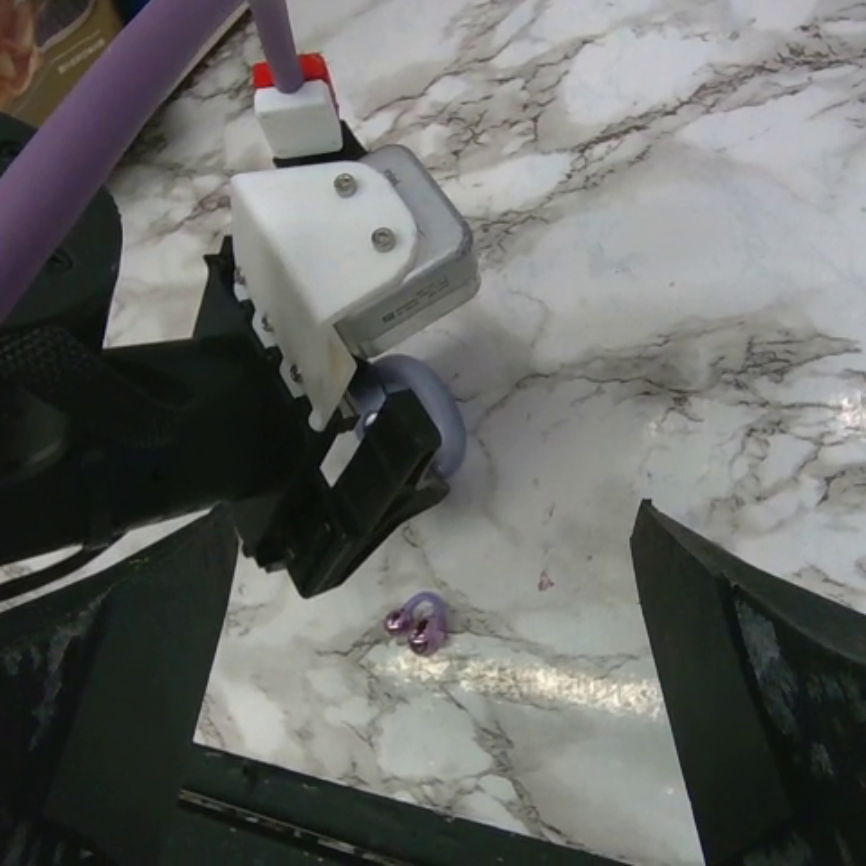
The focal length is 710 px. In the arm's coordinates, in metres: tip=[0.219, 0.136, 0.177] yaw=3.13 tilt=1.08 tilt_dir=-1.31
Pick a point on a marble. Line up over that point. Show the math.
Marble: at (749, 316)
Going straight down, the gripper lands at: (621, 534)
Gap right in the picture ~ 0.055 m
Gap up in the picture ~ 0.085 m
Picture right, in the arm's axes = (cos(yaw), sin(yaw)) = (cos(3.13), sin(3.13)) = (-1.000, 0.012)
Picture up, in the arm's axes = (-sin(yaw), cos(yaw)) = (-0.012, -1.000)
Move = gap right * picture right + gap up * picture up = 0.055 * (-1.000, 0.012) + 0.085 * (-0.012, -1.000) = (-0.056, -0.084) m
Goal = tip + move = (0.219, 0.136) + (-0.056, -0.084) = (0.163, 0.052) m
Length of the move = sqrt((-0.056)**2 + (-0.084)**2) = 0.101 m
Lined up before the move (within 0.02 m)? 0.101 >= 0.02, so no
